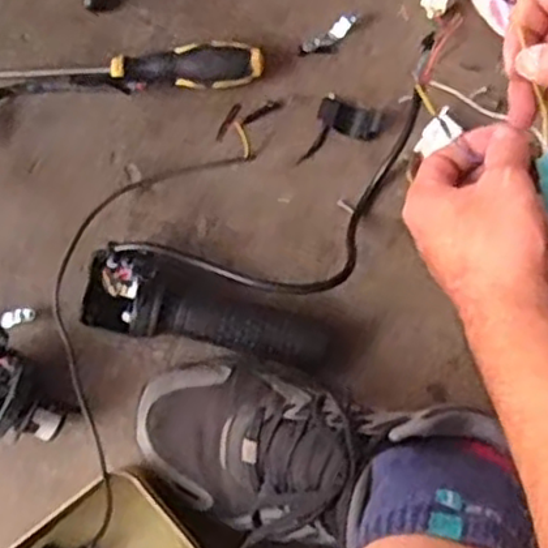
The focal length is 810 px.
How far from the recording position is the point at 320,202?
1.959ft

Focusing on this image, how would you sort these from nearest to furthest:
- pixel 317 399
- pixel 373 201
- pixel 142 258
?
pixel 317 399, pixel 142 258, pixel 373 201

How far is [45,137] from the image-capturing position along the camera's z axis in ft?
1.97

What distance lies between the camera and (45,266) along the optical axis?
0.59 metres

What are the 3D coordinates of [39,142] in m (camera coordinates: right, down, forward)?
(-0.178, -0.100, 0.598)

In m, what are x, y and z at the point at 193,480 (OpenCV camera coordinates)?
(-0.050, 0.128, 0.507)

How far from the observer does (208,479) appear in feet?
1.67

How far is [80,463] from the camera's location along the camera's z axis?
543 millimetres

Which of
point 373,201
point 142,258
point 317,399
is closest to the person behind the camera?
point 317,399

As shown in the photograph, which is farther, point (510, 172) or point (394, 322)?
point (394, 322)

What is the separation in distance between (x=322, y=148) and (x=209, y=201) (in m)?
0.09

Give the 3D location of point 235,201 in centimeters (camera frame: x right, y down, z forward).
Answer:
(-2.8, -5.3, 59.2)

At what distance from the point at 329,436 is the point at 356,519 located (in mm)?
52

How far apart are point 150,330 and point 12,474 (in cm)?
13.6

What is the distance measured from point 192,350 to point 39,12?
0.29 m

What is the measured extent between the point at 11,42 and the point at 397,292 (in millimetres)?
351

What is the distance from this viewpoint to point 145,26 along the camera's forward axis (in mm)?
619

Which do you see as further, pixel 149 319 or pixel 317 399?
pixel 149 319

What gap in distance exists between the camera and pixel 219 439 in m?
0.51

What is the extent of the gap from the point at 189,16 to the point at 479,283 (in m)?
0.35

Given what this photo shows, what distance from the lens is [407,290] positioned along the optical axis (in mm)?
584

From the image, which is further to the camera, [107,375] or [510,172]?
[107,375]

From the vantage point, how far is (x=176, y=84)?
23.46 inches
